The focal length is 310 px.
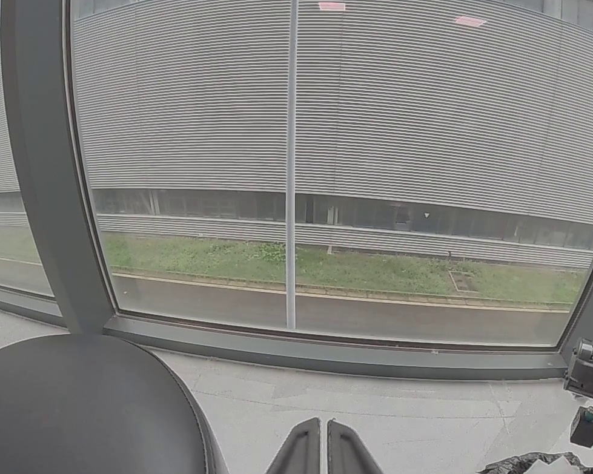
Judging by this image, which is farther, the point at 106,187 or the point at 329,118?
the point at 106,187

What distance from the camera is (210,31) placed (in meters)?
0.590

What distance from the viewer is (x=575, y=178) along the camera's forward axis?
0.569m

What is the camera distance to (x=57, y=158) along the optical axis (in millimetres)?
662

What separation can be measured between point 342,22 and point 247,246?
0.539m

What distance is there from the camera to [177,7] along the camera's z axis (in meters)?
0.576

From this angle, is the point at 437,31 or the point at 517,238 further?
the point at 517,238

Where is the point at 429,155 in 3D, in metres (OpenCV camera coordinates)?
(0.278, -0.176, 0.620)

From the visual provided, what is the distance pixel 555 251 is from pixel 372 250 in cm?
48.1

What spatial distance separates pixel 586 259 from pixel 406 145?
58.7 centimetres

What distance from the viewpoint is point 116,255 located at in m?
0.847

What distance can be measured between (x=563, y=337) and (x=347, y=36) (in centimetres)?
97.6

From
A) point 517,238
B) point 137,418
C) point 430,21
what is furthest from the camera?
point 517,238

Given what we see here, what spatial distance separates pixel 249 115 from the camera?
0.649m

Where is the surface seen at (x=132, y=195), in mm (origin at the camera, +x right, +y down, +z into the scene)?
(-423, -111, 765)

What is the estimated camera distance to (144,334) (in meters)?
0.834

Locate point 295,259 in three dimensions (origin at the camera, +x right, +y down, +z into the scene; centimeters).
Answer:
(-0.3, 5.4, 76.1)

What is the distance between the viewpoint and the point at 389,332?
0.800m

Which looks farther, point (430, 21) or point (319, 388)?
point (319, 388)

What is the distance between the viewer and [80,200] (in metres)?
0.756

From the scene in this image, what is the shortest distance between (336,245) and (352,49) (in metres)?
0.426

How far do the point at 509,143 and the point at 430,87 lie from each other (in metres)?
0.213

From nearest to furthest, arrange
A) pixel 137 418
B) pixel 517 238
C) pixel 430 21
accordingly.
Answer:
pixel 137 418 < pixel 430 21 < pixel 517 238
